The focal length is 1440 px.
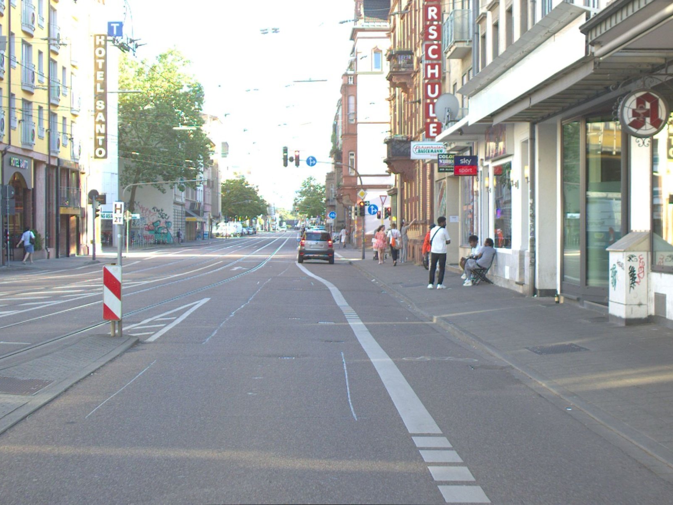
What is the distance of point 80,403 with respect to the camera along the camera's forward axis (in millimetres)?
12515

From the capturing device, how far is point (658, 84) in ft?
68.0

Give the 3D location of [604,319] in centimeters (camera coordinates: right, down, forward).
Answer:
(416, 103, 2245)

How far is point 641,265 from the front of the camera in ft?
67.2

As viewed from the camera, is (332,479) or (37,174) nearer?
(332,479)

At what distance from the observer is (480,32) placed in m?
42.0

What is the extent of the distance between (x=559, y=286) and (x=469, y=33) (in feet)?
44.4

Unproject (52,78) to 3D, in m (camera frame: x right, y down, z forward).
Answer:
(-13.96, -8.50, 70.53)

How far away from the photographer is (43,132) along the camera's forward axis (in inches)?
2723

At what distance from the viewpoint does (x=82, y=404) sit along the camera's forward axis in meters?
12.3

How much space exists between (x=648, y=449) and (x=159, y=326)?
13666mm

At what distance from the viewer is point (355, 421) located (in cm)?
1141

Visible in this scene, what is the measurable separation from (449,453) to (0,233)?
6297cm

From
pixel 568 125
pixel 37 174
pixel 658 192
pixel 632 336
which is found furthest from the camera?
pixel 37 174

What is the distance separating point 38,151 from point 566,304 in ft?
149

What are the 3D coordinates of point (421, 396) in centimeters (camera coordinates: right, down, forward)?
(79, 133, 1342)

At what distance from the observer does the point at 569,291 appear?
30.4 meters

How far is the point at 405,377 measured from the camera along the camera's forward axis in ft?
49.0

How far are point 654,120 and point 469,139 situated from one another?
22.6 m

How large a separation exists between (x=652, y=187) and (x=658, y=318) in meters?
1.94

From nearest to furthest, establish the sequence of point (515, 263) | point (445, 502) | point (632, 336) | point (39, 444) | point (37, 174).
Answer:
point (445, 502), point (39, 444), point (632, 336), point (515, 263), point (37, 174)

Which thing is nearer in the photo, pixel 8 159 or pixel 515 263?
pixel 515 263

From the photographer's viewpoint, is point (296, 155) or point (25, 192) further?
point (296, 155)
